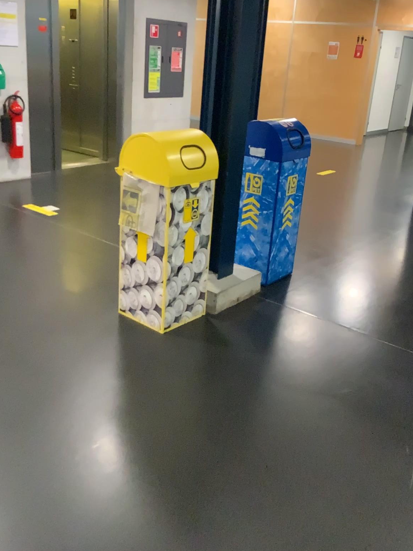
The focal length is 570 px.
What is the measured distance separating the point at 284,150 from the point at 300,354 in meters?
1.34

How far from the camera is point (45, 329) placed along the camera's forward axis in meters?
3.07

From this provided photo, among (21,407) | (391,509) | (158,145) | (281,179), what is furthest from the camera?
(281,179)

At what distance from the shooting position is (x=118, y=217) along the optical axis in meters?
3.17

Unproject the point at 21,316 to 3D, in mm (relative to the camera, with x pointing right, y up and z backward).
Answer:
(-1026, -228, -3189)

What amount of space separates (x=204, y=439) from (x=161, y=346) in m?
0.78

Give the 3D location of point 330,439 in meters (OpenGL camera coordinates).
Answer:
(0.50, -0.67, -2.39)

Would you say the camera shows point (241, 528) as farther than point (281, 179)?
No

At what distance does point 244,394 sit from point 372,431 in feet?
1.88

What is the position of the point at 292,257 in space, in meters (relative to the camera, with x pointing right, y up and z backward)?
(0.62, 0.13, -4.14)

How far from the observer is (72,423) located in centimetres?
236

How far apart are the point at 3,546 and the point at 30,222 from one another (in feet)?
10.9

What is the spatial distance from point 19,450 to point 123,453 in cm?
39

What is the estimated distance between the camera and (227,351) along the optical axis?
9.88ft

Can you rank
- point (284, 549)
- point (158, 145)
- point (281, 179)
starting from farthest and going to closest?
point (281, 179) → point (158, 145) → point (284, 549)

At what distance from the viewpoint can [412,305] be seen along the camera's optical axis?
3715 mm

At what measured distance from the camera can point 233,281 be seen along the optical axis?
3724mm

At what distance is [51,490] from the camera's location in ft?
6.58

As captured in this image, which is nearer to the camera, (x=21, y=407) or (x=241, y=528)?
(x=241, y=528)

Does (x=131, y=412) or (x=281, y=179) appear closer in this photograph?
(x=131, y=412)

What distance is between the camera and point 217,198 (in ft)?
11.2

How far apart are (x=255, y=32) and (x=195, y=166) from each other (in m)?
0.85

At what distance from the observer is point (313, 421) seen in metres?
2.50
